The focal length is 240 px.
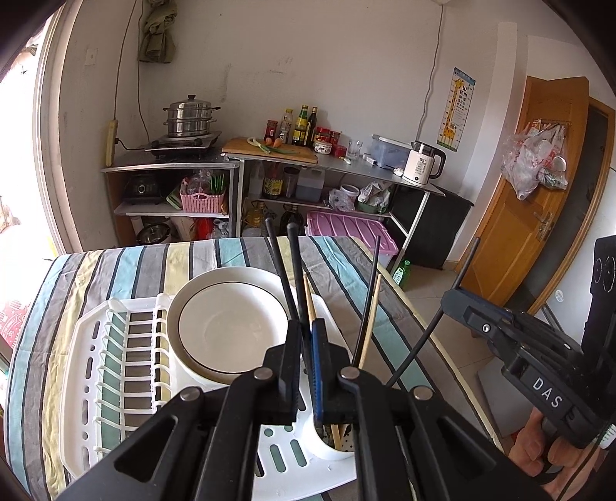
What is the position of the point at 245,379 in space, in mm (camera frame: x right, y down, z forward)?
(-20, 40, 73)

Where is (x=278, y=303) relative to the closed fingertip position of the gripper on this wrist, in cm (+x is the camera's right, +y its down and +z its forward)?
(-2.6, 0.5, 11.1)

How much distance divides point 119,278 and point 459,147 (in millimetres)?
1949

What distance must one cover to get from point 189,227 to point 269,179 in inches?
19.74

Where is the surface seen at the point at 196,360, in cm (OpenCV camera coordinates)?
(-9.1, 8.1, 17.4)

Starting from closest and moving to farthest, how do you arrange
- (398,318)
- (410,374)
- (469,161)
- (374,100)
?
(410,374) < (398,318) < (374,100) < (469,161)

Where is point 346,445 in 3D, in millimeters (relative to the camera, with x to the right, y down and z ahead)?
(33, 142, 144)

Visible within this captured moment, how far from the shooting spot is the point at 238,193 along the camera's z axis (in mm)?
962

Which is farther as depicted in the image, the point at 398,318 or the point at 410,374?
the point at 398,318

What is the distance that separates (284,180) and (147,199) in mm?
742

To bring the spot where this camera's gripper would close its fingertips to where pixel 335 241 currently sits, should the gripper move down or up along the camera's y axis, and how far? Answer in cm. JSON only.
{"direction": "up", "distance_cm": 8.3}

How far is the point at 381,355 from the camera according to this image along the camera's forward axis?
11.56 inches

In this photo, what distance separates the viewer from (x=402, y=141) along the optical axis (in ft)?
4.147

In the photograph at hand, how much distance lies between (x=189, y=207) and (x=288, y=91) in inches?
31.94

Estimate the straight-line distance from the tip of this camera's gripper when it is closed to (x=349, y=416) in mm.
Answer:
71

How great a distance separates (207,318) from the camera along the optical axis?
0.228 m

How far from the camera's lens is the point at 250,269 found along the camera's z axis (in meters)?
0.268

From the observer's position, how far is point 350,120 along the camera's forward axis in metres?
1.172

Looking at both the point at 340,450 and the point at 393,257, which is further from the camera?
the point at 393,257

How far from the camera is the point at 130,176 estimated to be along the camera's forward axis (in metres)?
0.884

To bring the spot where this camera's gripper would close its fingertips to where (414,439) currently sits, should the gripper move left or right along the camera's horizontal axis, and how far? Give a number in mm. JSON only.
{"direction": "right", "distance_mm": 32}

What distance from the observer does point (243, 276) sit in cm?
26.0

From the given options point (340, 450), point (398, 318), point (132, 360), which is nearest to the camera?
point (340, 450)

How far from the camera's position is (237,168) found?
0.887m

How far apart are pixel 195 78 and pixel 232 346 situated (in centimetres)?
137.9

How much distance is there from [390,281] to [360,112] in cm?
117.5

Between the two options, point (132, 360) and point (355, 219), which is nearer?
point (132, 360)
